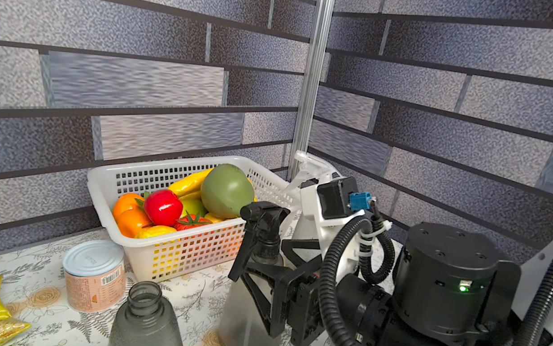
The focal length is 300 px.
Query: Who's closer to the camera, the spot at column 326, row 99 or the spot at column 534, row 332? Return JSON.
Result: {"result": "spot at column 534, row 332"}
Query: Depth comparison between the spot at column 517, row 175 and the spot at column 96, row 336: which is farther? Return JSON.
Result: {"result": "spot at column 517, row 175"}
Query: Give the depth of the spot at column 494, row 99 relative to the camera. In cm, please. Return JSON.
Result: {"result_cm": 62.2}
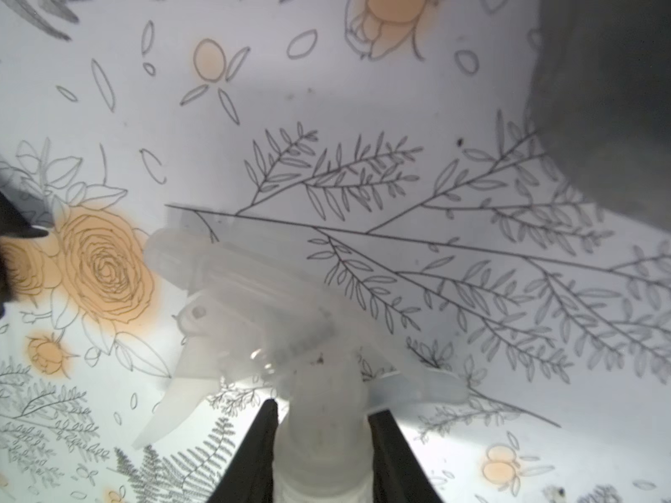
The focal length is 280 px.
Query: Give the depth of the spot at column 276, row 182 relative to the camera. In cm, please. Return JSON.
Result: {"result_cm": 8.1}
